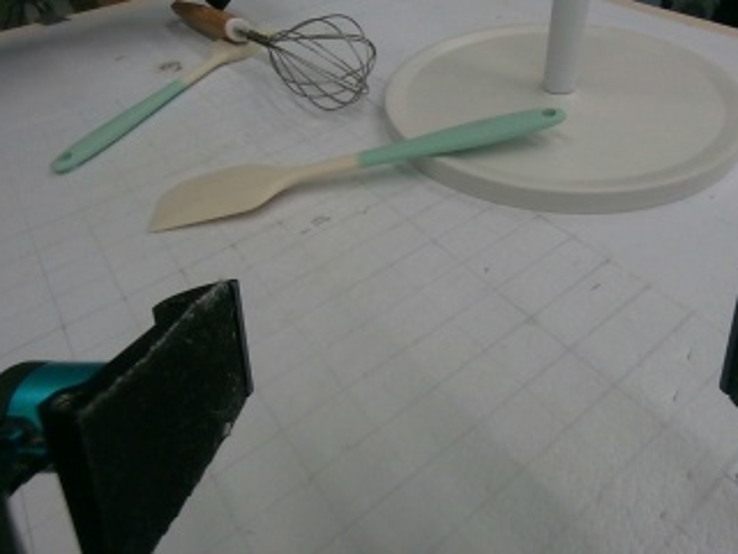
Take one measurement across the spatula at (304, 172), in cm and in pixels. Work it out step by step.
Real size ≈ 20.5 cm
Opposite edges: (155, 210), (558, 109)
Apparent size = sqrt((558 - 155)^2 + (210 - 109)^2) = 415 px
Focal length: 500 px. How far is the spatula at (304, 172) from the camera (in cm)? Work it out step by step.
Depth = focal length * real size / apparent size = 500 * 20.5 / 415 = 24.7 cm
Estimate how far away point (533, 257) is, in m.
0.213
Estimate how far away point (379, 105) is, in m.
0.315
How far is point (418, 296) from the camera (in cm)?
20.0
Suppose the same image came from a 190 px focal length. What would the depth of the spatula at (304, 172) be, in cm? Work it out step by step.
Depth = focal length * real size / apparent size = 190 * 20.5 / 415 = 9.4 cm
